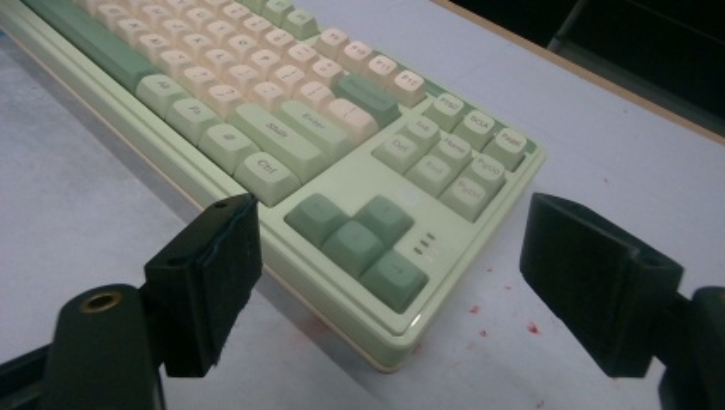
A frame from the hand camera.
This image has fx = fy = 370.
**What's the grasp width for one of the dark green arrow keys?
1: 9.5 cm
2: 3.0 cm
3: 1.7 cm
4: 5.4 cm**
3

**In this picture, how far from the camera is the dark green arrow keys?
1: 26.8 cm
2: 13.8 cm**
2

